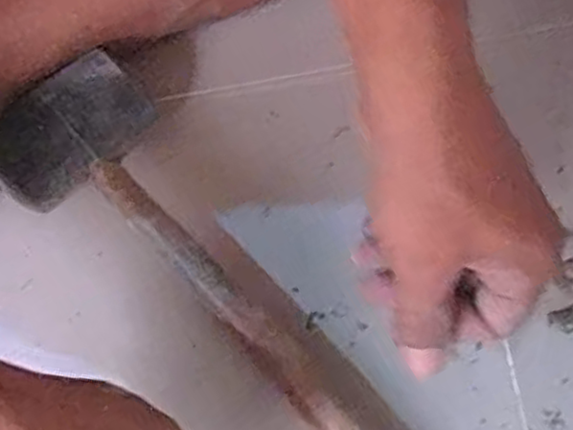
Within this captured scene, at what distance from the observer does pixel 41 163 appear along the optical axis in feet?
1.27

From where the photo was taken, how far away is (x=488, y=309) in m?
0.31

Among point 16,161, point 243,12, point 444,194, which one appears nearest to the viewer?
point 444,194

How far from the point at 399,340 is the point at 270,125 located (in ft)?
0.53

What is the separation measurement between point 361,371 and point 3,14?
275 millimetres

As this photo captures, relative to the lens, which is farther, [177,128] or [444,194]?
[177,128]

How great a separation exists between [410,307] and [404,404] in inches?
4.38

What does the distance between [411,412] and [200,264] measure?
0.14m

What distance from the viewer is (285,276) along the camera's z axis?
0.41 metres

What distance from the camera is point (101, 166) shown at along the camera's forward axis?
390 mm

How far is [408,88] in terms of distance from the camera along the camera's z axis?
26.1cm

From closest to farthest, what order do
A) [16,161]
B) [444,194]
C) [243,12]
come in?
1. [444,194]
2. [16,161]
3. [243,12]

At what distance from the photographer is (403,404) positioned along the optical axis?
0.39 m

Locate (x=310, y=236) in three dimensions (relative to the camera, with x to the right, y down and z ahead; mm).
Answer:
(15, 12, 415)

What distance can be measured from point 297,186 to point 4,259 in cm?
17.6

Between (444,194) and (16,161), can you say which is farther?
(16,161)

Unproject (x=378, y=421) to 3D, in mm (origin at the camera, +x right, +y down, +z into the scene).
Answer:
(48, 108, 373)

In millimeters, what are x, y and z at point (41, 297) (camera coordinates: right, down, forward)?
(-142, 47, 421)

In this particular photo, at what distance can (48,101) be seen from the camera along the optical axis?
1.266 ft

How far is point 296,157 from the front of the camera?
0.42 meters

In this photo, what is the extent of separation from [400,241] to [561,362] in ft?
0.53

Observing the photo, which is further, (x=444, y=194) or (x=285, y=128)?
(x=285, y=128)

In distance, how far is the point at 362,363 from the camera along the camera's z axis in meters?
0.40
